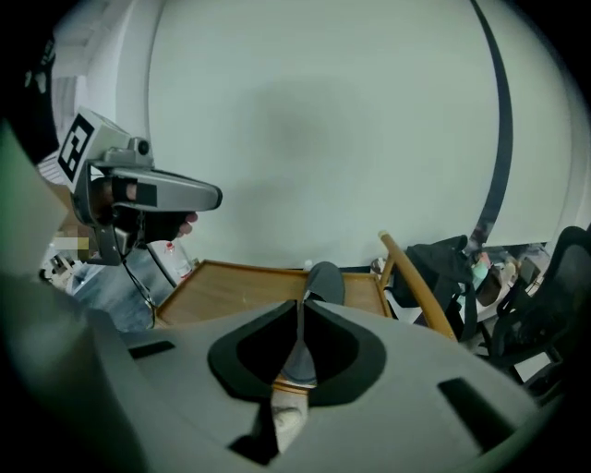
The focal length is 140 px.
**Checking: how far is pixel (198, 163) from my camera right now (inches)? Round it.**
20

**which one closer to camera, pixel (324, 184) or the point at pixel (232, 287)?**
point at pixel (232, 287)

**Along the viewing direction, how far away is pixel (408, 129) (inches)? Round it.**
14

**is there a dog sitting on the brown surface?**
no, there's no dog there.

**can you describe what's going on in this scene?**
it's a wide, fisheye-style view of an indoor room with a big pale wall or panel and a wooden-edged brown surface in front of it. a hand on the left is holding a grey gripper-like device with a black-and-white marker on it. on the right there's a black chair and some clutter.

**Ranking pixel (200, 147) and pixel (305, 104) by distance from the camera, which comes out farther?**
pixel (200, 147)

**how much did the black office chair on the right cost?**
i can't tell the chair's price from a photo.

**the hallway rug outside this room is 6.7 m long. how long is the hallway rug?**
6.7 m

